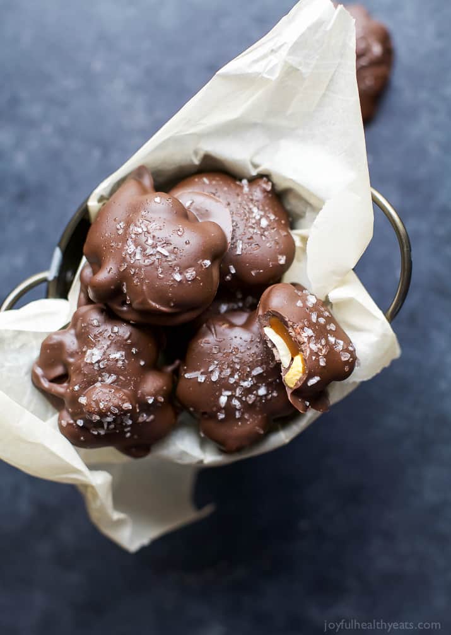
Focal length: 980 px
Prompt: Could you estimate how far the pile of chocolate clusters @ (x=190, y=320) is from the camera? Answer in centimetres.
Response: Estimated at 31.5 cm.

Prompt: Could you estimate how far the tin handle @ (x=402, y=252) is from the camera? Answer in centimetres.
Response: Estimated at 32.2 cm.

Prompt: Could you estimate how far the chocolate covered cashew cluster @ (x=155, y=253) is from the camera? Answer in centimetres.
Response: Estimated at 30.4 cm.

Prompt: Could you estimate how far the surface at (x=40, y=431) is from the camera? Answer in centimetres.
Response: Estimated at 32.3 cm.

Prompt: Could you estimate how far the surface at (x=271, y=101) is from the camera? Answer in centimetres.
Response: Estimated at 33.1 cm.

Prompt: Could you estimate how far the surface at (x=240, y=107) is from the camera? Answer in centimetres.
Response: Estimated at 33.3 cm.

